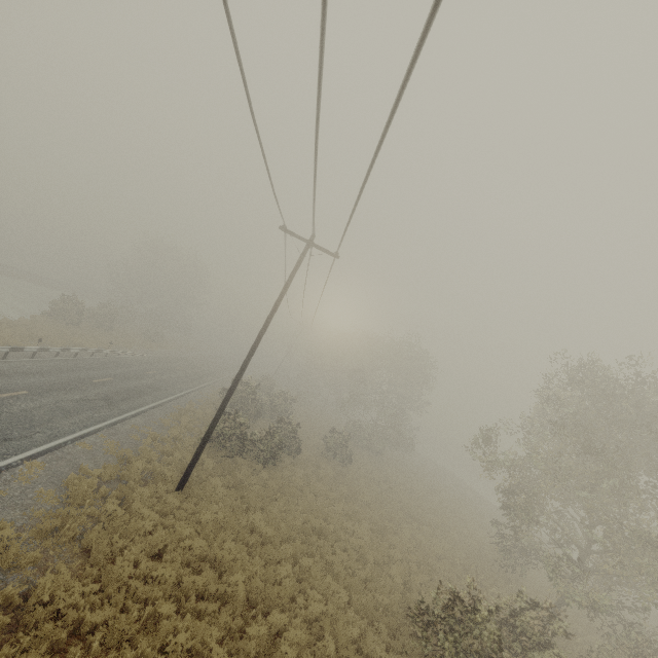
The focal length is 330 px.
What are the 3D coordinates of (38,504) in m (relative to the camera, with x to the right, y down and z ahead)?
(-8.59, 5.18, 9.73)

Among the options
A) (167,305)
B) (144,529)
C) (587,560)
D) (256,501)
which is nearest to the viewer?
(144,529)

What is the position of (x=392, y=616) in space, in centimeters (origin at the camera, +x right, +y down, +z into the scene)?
(231, 1048, 1200)

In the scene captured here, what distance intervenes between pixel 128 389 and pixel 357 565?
58.8 feet

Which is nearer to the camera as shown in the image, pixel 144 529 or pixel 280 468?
pixel 144 529

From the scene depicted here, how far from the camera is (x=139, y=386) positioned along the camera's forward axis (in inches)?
939

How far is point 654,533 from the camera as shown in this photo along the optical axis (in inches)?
536

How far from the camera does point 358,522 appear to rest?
1852cm

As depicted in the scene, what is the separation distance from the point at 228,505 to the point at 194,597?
5518mm

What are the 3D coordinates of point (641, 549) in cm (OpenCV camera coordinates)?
(1236, 874, 1303)

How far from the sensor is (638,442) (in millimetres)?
13883

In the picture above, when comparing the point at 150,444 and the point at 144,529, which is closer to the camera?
the point at 144,529

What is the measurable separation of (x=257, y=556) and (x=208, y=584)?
7.79 ft

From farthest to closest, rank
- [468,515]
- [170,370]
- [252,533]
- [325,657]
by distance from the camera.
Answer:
[170,370]
[468,515]
[252,533]
[325,657]

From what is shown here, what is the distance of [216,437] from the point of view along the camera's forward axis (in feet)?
62.0

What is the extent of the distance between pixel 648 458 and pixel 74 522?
21431 mm

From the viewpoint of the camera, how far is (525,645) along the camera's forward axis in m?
10.9

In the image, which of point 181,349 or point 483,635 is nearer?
point 483,635

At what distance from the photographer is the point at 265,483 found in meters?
17.9

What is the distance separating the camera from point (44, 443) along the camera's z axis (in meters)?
12.4
